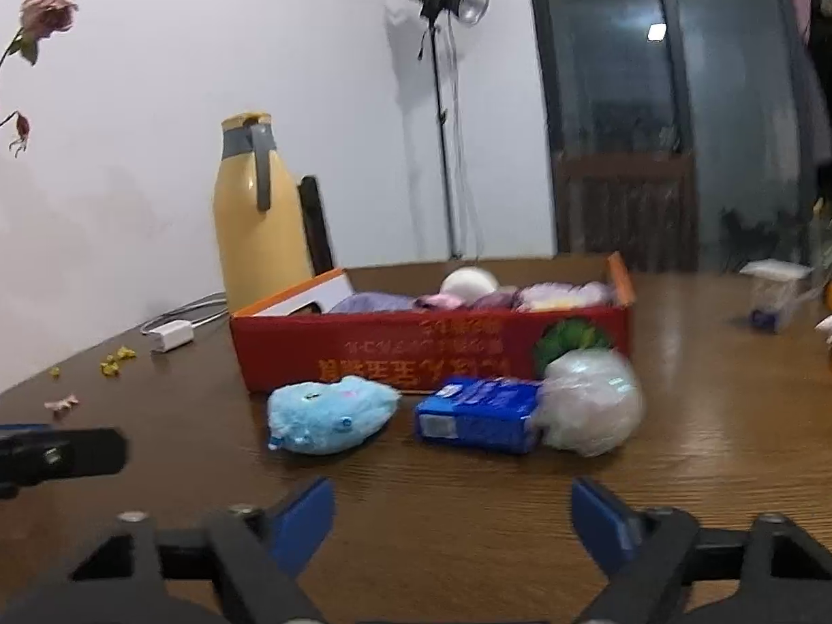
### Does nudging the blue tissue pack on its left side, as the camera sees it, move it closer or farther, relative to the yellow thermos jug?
farther

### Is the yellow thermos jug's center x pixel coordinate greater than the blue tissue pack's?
no

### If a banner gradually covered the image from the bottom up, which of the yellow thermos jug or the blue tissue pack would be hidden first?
the blue tissue pack

